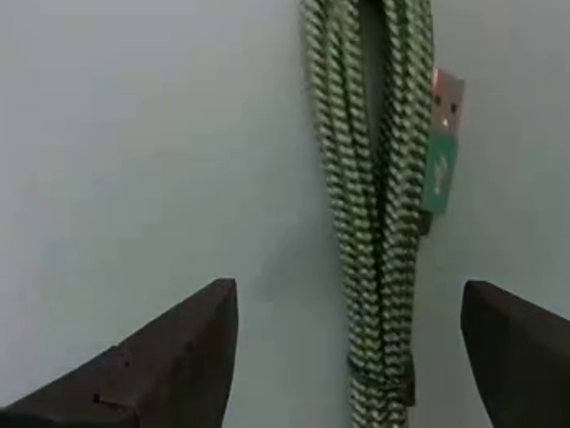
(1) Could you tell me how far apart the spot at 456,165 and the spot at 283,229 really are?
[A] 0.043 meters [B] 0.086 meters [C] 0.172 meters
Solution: [A] 0.043 meters
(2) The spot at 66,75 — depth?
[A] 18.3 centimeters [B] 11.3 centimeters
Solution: [B] 11.3 centimeters
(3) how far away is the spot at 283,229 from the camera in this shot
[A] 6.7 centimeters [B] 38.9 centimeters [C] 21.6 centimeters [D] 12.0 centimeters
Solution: [D] 12.0 centimeters
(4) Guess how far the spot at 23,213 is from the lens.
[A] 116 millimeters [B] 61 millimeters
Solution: [A] 116 millimeters
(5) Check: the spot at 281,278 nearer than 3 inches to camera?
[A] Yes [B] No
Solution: [B] No
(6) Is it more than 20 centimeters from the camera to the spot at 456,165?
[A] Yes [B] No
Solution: [B] No
